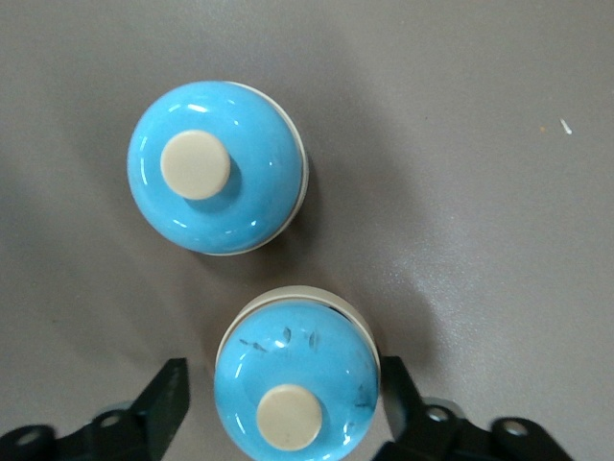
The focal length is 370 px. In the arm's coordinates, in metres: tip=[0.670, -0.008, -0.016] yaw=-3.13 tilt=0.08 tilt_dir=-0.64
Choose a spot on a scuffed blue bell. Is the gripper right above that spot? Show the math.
Scuffed blue bell: at (295, 383)
Spot straight below the gripper: (284, 367)
Gap right in the picture ≈ 0.010 m
Gap up in the picture ≈ 0.017 m, after correcting for the viewing angle (in raw pixels, the point is below the landing spot)
Picture right, in the arm's axes = (cos(yaw), sin(yaw)) = (cos(-3.13), sin(-3.13)) = (-1.000, -0.012)
Picture up, in the arm's axes = (-sin(yaw), cos(yaw)) = (0.012, -1.000)
Move = gap right × picture right + gap up × picture up = 0.010 × (-1.000, -0.012) + 0.017 × (0.012, -1.000) = (-0.010, -0.017) m
Target = tip + move = (0.670, -0.008) + (-0.010, -0.017) = (0.660, -0.025) m
Length of the move = √((-0.010)² + (-0.017)²) = 0.01972 m
Lined up (within 0.02 m)? 0.01972 < 0.02, so yes
